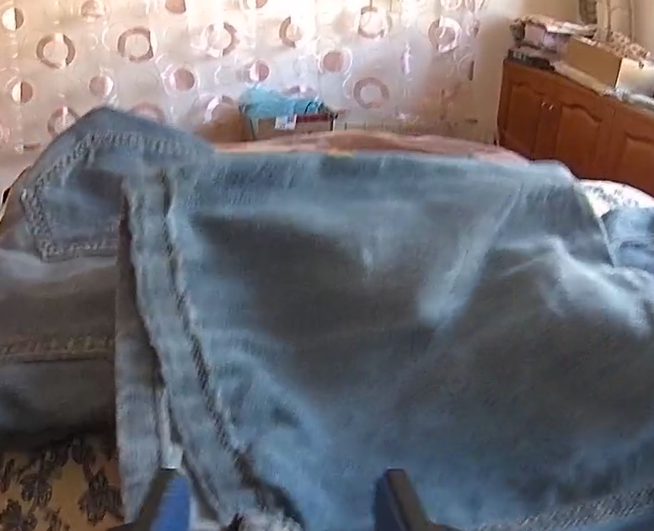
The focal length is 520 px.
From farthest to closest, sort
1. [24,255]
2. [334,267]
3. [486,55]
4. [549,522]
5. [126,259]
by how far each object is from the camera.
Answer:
1. [486,55]
2. [24,255]
3. [334,267]
4. [126,259]
5. [549,522]

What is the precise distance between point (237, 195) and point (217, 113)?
6.349 ft

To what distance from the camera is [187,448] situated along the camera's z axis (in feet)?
0.53

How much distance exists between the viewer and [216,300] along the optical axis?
21.0cm

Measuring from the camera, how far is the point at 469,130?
2306mm

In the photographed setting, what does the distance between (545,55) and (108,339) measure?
88.61 inches

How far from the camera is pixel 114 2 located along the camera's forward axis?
1681mm

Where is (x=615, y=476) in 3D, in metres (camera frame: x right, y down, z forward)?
(0.121, 0.081, 0.176)

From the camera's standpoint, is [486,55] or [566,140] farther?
[486,55]

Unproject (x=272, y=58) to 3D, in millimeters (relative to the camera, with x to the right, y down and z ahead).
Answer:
(-203, -849, 1983)

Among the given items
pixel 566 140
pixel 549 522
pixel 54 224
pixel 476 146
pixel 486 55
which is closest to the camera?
pixel 549 522

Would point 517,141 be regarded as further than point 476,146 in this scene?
Yes

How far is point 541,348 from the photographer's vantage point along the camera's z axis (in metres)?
0.22

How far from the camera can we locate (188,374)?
0.594 feet

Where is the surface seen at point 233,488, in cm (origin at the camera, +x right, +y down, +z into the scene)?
(-3.0, 7.2, 15.5)

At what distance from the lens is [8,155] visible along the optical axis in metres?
1.82

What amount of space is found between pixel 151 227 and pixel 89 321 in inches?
1.96

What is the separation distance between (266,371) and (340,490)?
58mm

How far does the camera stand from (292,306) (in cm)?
21.9

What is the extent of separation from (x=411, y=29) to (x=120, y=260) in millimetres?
2125

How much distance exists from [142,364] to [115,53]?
1.97 metres

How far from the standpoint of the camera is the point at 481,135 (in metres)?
2.34

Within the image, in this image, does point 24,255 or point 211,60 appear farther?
point 211,60
